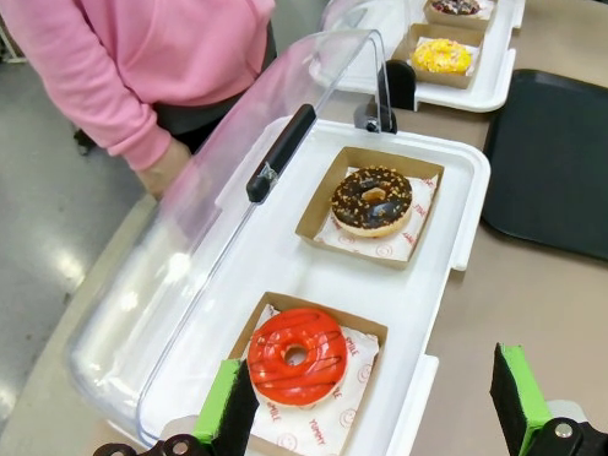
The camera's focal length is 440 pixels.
Operator: Horizontally in the photo, is the path from the black tray at (573, 148) to the red-glazed donut to the right or to the left?
Robot: left
Operator: I'm curious, is the red-glazed donut wider than 20 centimeters? (yes/no)
Robot: no
Operator: To put the black tray at (573, 148) where the cardboard holder at (352, 156) is, should it go right or left in the photo?
Robot: left
Operator: Answer up or down. In the frame, which way is the red-glazed donut from the black tray at (573, 148)?
Robot: down
Operator: On the screen, to get to the red-glazed donut, which vertical direction does the cardboard holder at (352, 156) need to take?
Robot: down
